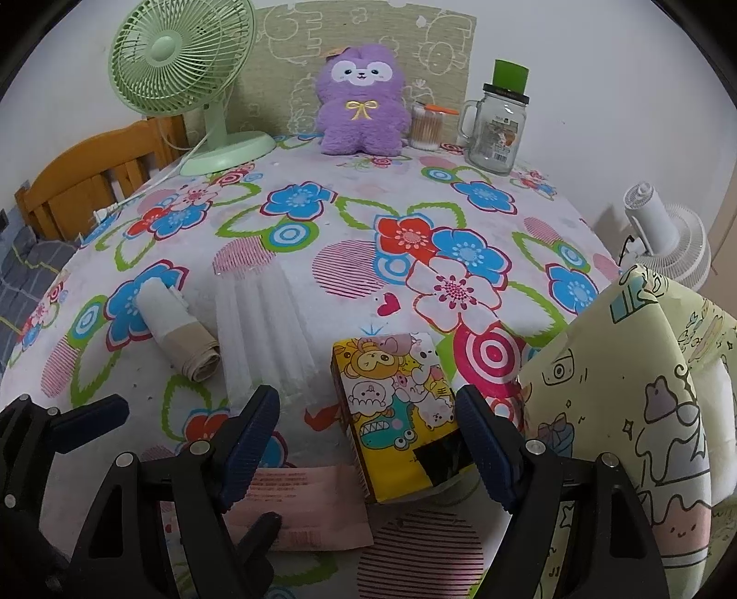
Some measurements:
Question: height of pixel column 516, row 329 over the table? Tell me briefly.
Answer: Relative to the table, the height of pixel column 516, row 329 is 0.000 meters.

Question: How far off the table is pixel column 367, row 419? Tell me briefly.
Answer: Relative to the table, the height of pixel column 367, row 419 is 0.026 meters.

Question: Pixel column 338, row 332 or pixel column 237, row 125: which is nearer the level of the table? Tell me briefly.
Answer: The one that's lower is pixel column 338, row 332.

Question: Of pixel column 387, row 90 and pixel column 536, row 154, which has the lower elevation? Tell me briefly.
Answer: Of pixel column 387, row 90 and pixel column 536, row 154, pixel column 536, row 154 is lower.

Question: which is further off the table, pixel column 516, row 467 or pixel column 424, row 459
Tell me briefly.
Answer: Of pixel column 516, row 467 and pixel column 424, row 459, pixel column 516, row 467 is higher.

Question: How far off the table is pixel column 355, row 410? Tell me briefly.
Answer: Relative to the table, the height of pixel column 355, row 410 is 0.027 meters.

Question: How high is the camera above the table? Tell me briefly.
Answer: The camera is 0.135 meters above the table.

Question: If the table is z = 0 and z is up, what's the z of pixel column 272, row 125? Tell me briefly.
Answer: Measured up from the table, pixel column 272, row 125 is at 0.022 meters.

